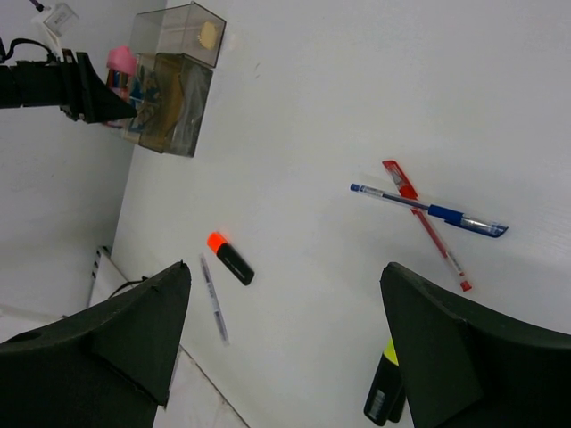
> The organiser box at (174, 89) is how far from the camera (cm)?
The camera is 57.0 cm from the organiser box at (174, 89).
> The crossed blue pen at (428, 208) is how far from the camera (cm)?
The camera is 32.7 cm from the crossed blue pen at (428, 208).
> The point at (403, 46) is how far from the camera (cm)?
The camera is 36.6 cm from the point at (403, 46).
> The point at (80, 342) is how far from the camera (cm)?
The camera is 7.1 cm from the point at (80, 342).
